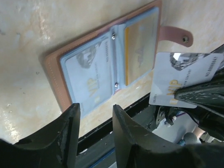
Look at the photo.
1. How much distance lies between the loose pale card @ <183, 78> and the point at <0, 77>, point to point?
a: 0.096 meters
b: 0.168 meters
b
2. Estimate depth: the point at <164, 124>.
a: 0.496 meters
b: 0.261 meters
a
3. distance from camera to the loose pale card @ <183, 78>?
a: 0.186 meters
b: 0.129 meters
a
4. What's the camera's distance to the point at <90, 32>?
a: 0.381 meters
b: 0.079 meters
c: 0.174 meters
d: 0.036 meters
c
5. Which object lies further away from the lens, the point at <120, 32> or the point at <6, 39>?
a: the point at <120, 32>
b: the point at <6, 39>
a
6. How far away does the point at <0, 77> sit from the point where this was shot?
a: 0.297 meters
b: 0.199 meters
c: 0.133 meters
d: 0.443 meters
c
